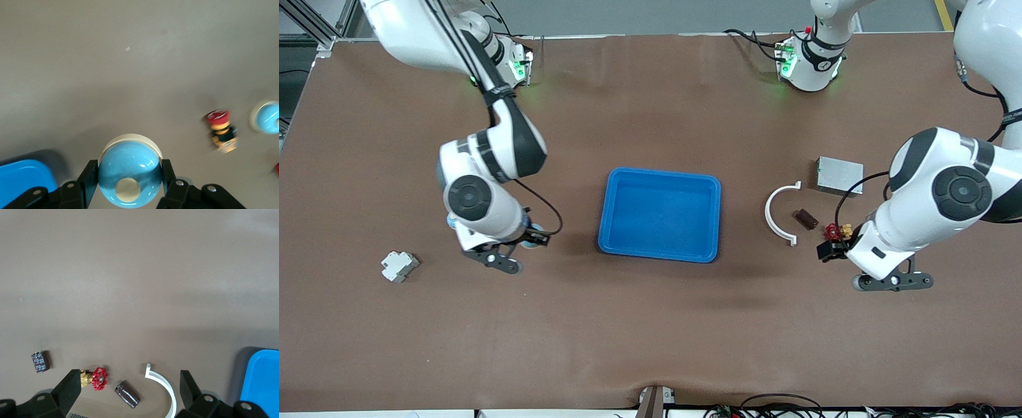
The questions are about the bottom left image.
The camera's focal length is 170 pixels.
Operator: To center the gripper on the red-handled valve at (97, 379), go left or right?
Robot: left
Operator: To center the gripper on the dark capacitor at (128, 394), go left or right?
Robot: left
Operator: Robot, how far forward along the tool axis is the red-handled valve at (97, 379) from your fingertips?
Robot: 20.6 cm
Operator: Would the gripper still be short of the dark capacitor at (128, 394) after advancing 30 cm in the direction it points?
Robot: no
